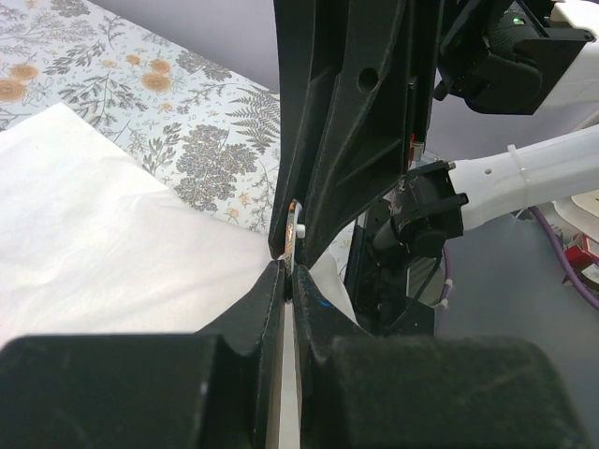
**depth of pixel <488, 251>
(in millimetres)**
The z-distance from the camera to pixel <488, 251> is 594 millimeters.

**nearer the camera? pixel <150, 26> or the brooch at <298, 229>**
Between pixel <150, 26> and the brooch at <298, 229>, the lens is nearest to the brooch at <298, 229>.

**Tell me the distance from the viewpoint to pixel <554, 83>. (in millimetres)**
The picture puts pixel <554, 83> at a depth of 248 millimeters.

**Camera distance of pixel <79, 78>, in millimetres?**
The distance between the lens and pixel <79, 78> is 487 millimeters.

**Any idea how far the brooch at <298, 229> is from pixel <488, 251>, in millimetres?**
Straight-line distance, the brooch at <298, 229> to pixel <488, 251>: 545 millimeters.

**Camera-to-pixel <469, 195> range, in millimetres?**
Pixel <469, 195> is at a depth of 375 millimeters.

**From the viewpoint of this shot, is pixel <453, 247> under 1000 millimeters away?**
Yep.

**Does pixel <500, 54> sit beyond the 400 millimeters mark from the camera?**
Nope.

